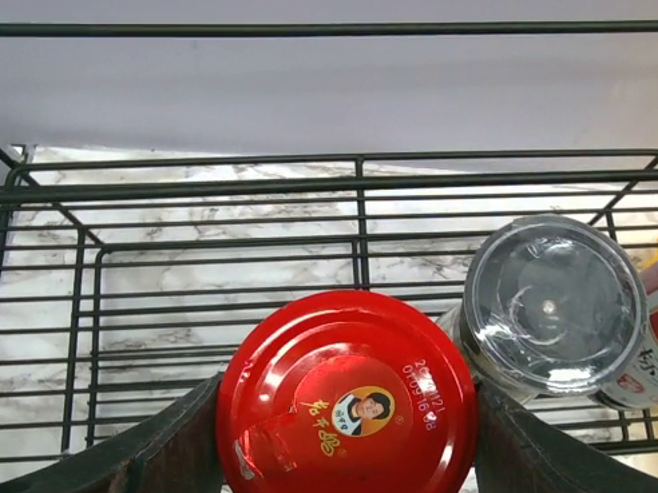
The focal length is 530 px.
**In a mirror-image copy of the picture, is the metal lid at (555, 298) farther left than the red-lidded jar?**
Yes.

**Suppose the red-lidded jar and the metal lid swapped positions. From the camera's view, which side of the metal lid would the red-lidded jar sit on, right or left?**
Right.

